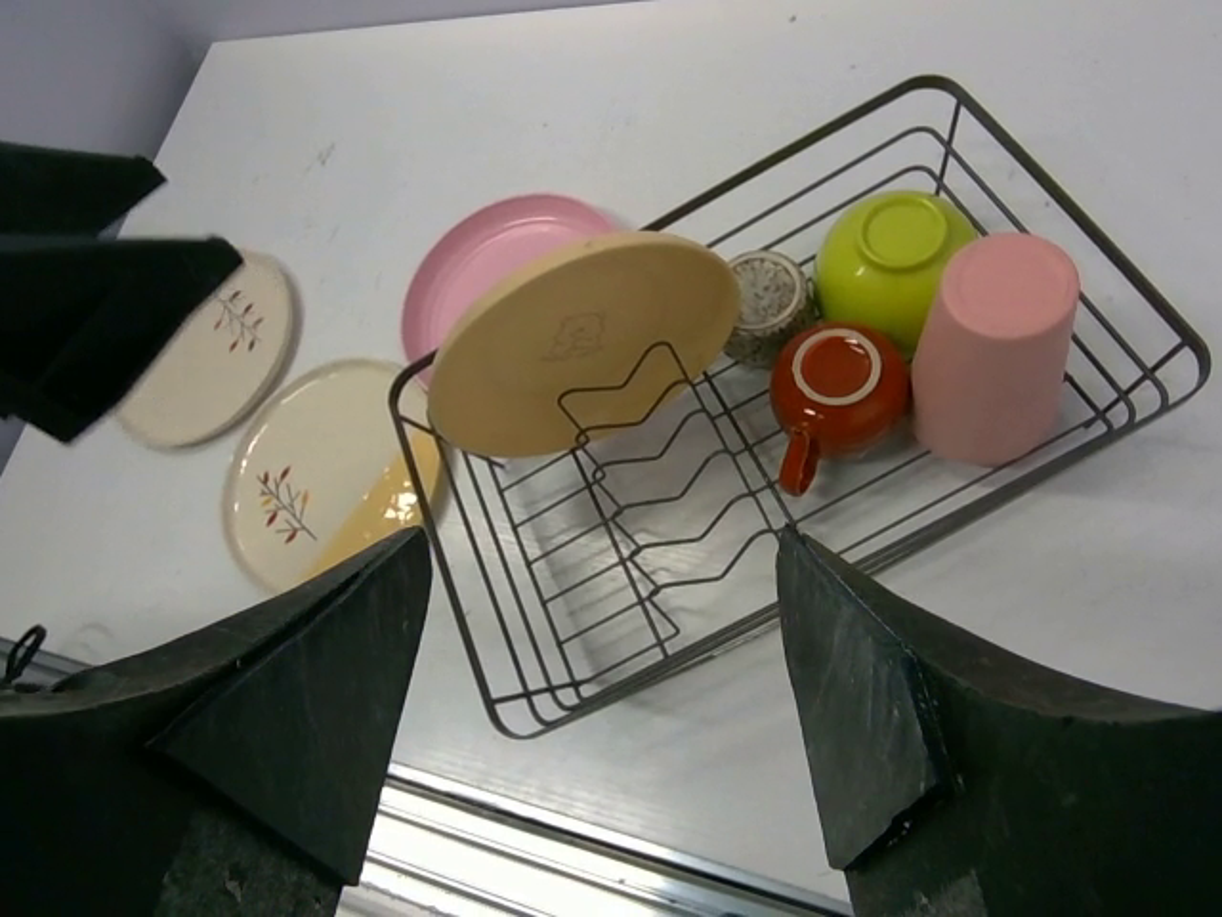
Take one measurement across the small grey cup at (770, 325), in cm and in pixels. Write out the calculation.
Actual span ≈ 7.5 cm
Endpoints: (768, 368), (774, 253)
Span in the image = sqrt((774 - 768)^2 + (368 - 253)^2) = 115 px
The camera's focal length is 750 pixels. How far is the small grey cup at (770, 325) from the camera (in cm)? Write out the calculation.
Distance = focal length * actual span / span in the image = 750 * 7.5 / 115 = 48.9 cm
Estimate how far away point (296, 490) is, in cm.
62.1
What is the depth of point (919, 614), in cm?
10.0
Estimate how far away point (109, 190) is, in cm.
31.2
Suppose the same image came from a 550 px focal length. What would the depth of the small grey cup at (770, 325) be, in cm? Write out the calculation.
Distance = focal length * actual span / span in the image = 550 * 7.5 / 115 = 35.9 cm
